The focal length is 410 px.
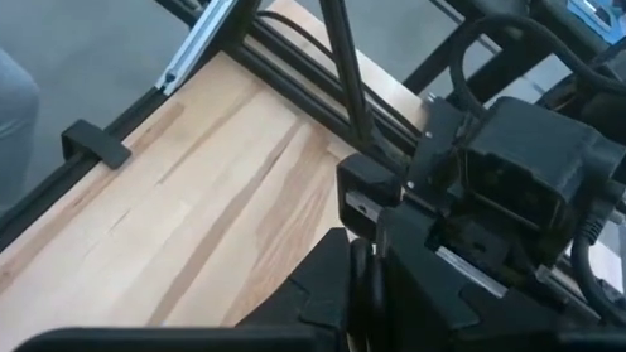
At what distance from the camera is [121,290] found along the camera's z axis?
1.210ft

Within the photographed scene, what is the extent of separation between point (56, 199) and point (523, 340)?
16.61 inches

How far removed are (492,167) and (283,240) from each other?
31.8 centimetres

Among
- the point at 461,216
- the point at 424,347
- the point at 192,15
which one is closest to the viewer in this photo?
the point at 424,347

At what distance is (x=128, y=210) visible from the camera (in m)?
0.403

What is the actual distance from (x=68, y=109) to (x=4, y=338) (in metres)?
1.030

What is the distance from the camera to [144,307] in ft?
1.218

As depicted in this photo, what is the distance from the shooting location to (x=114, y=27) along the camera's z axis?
53.81 inches

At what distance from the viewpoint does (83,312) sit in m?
0.349

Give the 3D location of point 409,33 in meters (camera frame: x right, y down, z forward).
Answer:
(0.516, -0.761, 2.169)

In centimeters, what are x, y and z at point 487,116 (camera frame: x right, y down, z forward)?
(7.8, -2.6, 18.0)

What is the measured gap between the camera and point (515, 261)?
0.637ft

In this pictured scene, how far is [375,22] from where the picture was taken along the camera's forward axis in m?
2.079

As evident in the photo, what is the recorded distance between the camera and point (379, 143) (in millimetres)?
565

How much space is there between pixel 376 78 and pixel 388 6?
5.729 feet

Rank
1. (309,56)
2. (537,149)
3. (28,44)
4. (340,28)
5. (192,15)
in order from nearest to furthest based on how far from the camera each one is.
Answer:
(537,149), (340,28), (192,15), (309,56), (28,44)

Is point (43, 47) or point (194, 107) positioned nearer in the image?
point (194, 107)

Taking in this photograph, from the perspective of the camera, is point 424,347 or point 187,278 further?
point 187,278

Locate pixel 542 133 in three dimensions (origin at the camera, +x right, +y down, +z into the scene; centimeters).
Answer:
(9.4, -1.8, 16.5)

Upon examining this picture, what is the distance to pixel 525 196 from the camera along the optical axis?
0.172 m

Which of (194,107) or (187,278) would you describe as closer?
(187,278)

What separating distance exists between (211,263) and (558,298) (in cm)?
31.7

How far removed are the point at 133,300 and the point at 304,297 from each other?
352 mm
